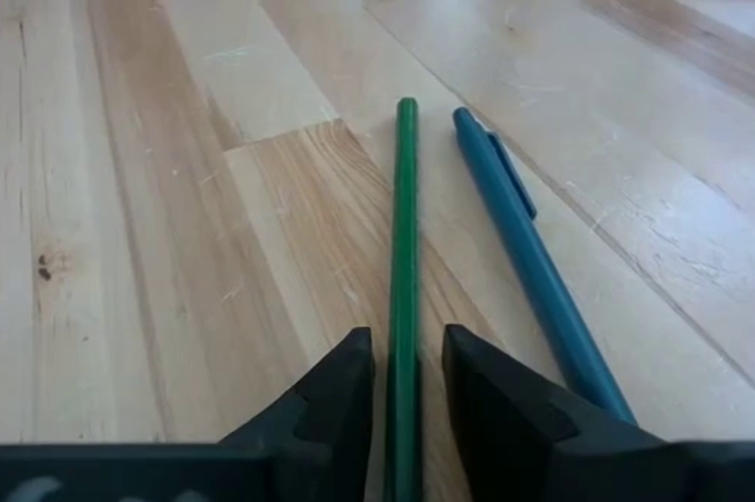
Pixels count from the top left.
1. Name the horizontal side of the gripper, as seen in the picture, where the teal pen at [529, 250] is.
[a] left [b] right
b
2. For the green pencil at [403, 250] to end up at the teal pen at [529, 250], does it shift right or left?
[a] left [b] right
b
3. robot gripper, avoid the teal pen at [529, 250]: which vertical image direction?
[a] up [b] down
b
